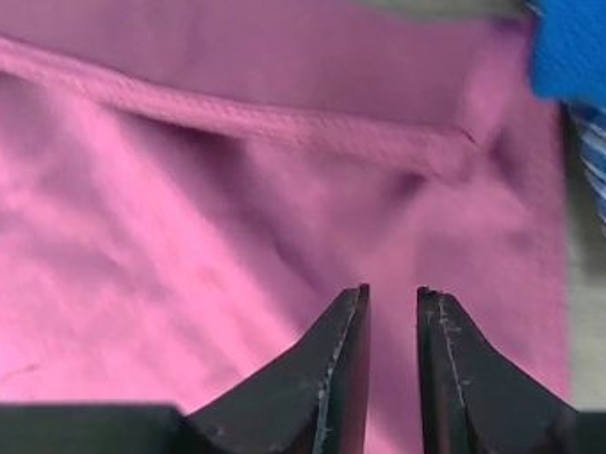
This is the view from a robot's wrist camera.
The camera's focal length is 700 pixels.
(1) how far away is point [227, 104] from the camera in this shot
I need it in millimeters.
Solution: ~172 mm
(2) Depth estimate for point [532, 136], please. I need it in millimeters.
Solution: ~161 mm
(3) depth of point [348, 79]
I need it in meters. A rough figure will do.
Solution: ~0.17 m
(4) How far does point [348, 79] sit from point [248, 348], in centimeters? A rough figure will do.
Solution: ~7 cm
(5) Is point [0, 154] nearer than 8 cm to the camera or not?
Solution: No
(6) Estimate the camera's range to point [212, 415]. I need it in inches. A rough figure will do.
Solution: ~3 in
